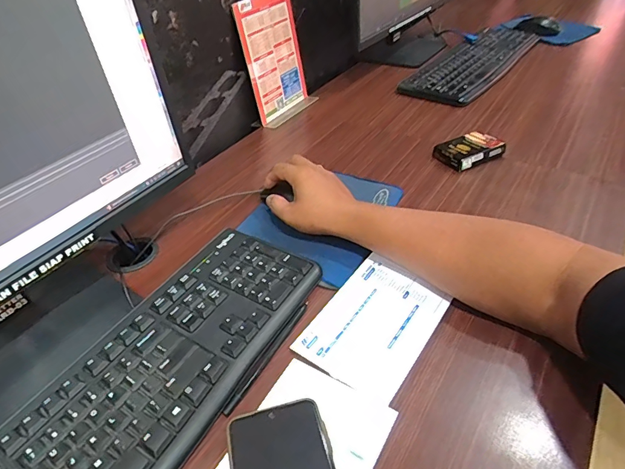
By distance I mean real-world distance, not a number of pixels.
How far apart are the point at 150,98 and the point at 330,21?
0.574 metres

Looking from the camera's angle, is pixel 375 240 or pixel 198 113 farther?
pixel 198 113

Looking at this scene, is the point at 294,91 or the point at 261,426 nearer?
the point at 261,426

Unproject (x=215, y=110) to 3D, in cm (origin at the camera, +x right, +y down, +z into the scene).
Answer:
(-17.1, -21.7, 71.8)

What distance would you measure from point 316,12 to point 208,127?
0.369 m

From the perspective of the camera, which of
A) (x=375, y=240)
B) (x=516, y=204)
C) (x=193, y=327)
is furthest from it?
(x=516, y=204)

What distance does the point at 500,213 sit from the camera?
58.5cm

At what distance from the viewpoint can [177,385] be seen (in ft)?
1.200

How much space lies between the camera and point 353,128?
72.0cm

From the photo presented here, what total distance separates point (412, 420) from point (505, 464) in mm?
74

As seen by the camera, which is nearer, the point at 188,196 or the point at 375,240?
the point at 375,240

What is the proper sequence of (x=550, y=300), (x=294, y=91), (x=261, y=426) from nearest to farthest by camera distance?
(x=261, y=426), (x=550, y=300), (x=294, y=91)

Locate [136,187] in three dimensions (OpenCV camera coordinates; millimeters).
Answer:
(-206, -55, 477)

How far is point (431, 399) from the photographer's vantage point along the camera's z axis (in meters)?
0.360

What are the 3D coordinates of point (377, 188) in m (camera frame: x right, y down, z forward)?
(0.092, -0.066, 0.589)

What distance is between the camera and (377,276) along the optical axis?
47.4 centimetres

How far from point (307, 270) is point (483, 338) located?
0.195 m

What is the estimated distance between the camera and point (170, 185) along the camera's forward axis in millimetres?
517

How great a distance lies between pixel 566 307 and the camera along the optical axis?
0.365 meters

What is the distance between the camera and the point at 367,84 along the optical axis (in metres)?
0.886

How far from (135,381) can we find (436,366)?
0.914 feet

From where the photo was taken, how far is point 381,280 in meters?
0.470

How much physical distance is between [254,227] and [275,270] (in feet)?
0.387
